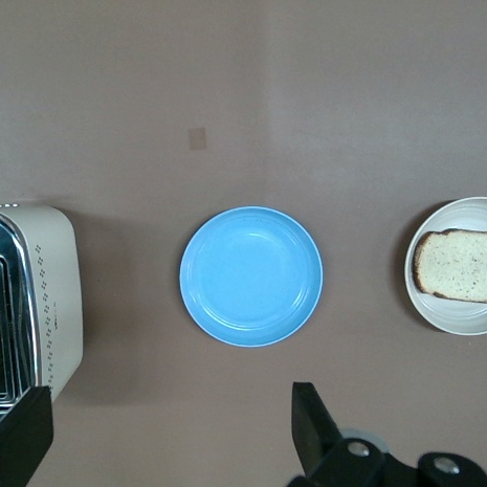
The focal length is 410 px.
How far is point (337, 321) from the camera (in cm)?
59.4
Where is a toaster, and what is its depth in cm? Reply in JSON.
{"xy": [2, 261], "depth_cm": 39.5}
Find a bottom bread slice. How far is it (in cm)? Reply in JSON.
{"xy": [461, 264], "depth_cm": 57.0}
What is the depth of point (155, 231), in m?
0.57
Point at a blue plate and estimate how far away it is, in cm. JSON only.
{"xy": [251, 266], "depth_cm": 57.6}
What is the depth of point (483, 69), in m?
0.56
